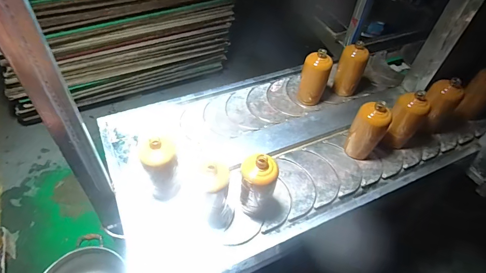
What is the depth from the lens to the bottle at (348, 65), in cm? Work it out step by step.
Opposite edges: (361, 41), (339, 96)
Actual span across the line of sight ≈ 19.2 cm
Span in the image = √((361 − 339)² + (96 − 41)²) = 59 px
Focal length ≈ 320 px
Depth = focal length × actual span / span in the image = 320 × 19.2 / 59 = 104.1 cm
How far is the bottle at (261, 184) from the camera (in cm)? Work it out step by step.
Opposite edges: (256, 153), (254, 215)
Actual span across the line of sight ≈ 14.1 cm
Span in the image = √((256 − 254)² + (215 − 153)²) = 62 px
Depth = focal length × actual span / span in the image = 320 × 14.1 / 62 = 72.8 cm
